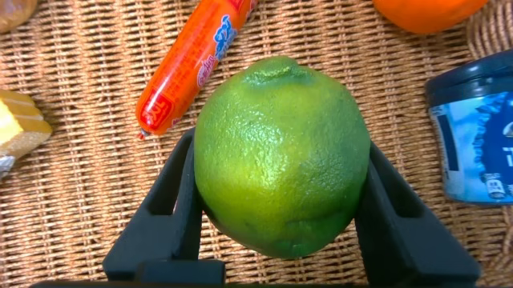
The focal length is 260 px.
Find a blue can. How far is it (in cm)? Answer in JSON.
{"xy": [473, 127], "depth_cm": 14.8}
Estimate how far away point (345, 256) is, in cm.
18.8
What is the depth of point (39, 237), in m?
0.18
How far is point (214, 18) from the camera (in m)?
0.16
